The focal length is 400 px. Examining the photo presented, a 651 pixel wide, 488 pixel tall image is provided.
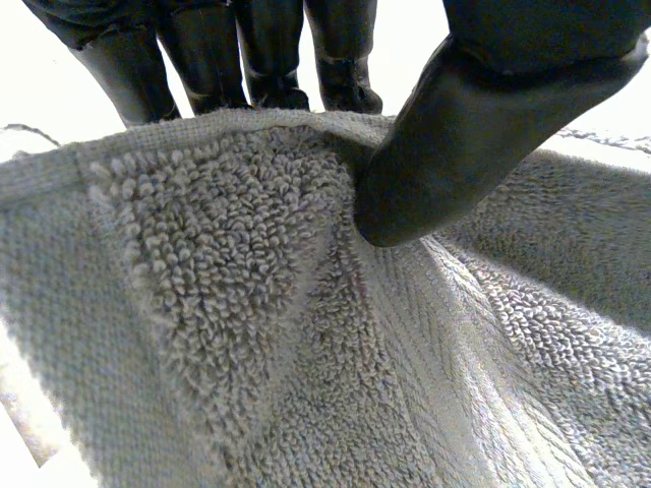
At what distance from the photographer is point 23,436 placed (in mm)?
516

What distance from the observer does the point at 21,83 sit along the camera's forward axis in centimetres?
51.2

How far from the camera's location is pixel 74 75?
530 millimetres

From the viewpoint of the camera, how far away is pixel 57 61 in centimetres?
52.3

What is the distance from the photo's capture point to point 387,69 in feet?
2.246

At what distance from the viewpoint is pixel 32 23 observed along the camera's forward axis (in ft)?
1.680

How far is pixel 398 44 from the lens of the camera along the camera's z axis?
688mm

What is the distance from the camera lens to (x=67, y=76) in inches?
20.77
